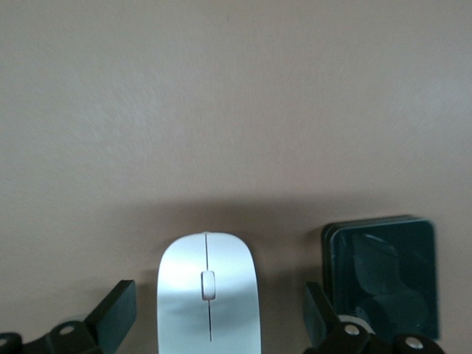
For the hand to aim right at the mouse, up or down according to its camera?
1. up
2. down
2
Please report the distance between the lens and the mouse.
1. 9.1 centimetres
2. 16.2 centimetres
2
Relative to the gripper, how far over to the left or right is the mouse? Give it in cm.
Left 0.6 centimetres
